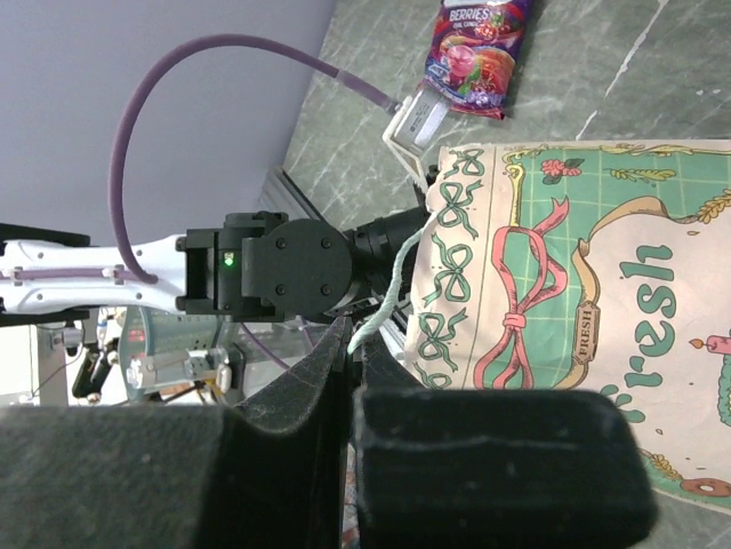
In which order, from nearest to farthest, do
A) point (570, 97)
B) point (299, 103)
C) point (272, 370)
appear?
point (570, 97) → point (299, 103) → point (272, 370)

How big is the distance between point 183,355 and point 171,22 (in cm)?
67.2

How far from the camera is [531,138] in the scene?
46.3cm

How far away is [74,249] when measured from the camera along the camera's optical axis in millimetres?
364

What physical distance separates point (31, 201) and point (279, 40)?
47.3 centimetres

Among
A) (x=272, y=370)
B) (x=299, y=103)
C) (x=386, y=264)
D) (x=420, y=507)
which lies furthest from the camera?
(x=272, y=370)

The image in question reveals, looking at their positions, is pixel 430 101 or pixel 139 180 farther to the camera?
pixel 139 180

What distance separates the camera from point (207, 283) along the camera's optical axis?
1.122 feet

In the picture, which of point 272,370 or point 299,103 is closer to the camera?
point 299,103

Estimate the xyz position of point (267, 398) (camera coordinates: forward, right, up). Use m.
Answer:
(0.085, -0.020, -0.024)

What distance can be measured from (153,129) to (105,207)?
16.2 centimetres

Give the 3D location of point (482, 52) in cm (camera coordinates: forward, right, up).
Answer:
(46.8, 11.4, 23.0)

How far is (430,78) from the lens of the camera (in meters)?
0.531

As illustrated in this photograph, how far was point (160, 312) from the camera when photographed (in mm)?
998

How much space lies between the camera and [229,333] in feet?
3.497

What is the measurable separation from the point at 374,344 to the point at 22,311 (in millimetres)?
385

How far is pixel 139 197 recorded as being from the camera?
0.784 metres

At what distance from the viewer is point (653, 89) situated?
1.234 ft

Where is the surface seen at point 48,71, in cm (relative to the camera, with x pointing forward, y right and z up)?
(61.0, -44.7, 27.4)

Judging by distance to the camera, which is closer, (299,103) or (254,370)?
(299,103)

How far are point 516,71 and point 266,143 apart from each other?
52.2 cm

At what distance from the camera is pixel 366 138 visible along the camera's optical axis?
66.8 cm

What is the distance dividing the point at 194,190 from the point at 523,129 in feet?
2.004
